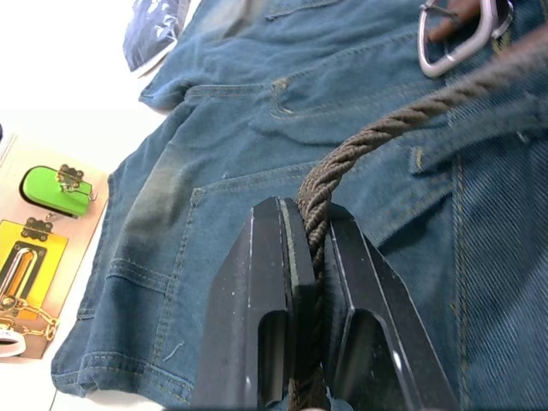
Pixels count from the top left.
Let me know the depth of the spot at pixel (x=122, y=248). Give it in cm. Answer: Around 29.0 cm.
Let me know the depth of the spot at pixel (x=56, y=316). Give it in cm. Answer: Around 41.2 cm.
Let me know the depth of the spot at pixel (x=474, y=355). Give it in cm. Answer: Around 11.5 cm.
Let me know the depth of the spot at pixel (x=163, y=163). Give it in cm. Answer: Around 33.3 cm.
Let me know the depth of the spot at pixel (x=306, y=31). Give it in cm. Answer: Around 26.8 cm.
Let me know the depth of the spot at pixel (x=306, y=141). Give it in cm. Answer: Around 21.8 cm.
